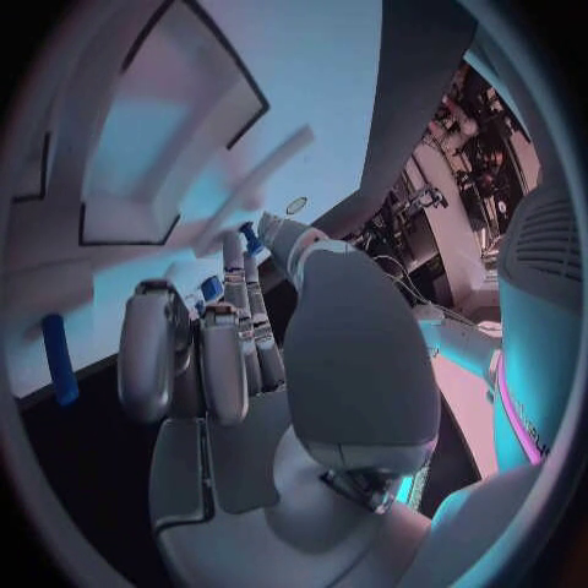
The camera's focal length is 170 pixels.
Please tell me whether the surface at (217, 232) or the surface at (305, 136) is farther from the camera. surface at (217, 232)
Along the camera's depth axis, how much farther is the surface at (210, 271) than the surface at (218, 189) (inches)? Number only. 3.2
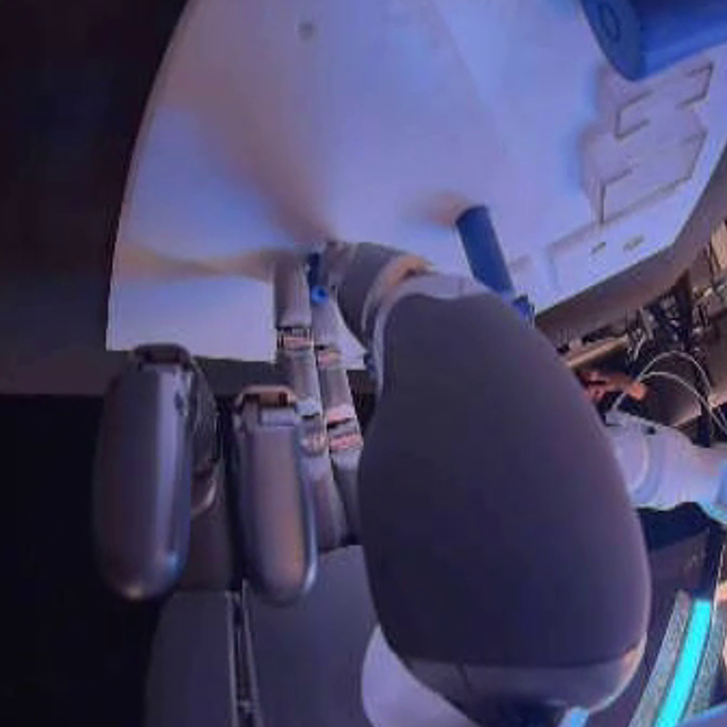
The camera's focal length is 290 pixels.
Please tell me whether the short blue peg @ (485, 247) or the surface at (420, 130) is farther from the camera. short blue peg @ (485, 247)
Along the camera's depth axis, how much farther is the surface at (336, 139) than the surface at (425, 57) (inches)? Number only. 0.8
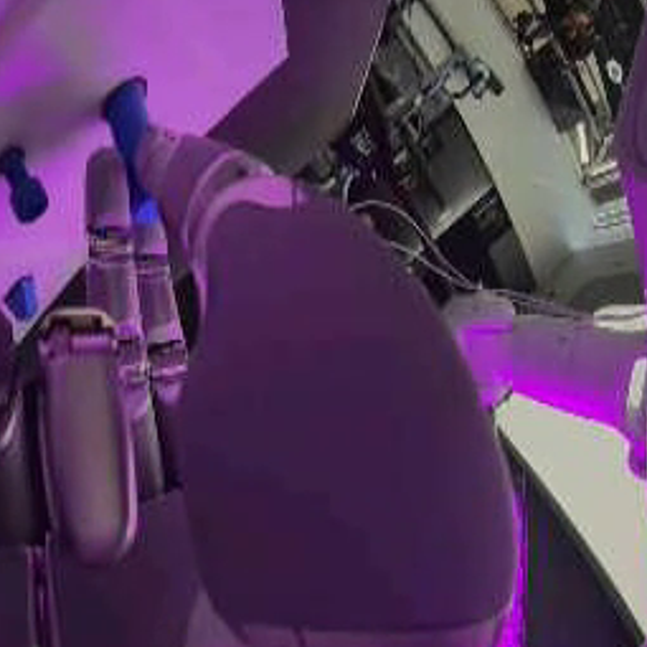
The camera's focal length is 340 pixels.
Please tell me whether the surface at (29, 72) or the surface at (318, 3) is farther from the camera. surface at (318, 3)
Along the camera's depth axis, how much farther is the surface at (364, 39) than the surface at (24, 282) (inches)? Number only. 5.6
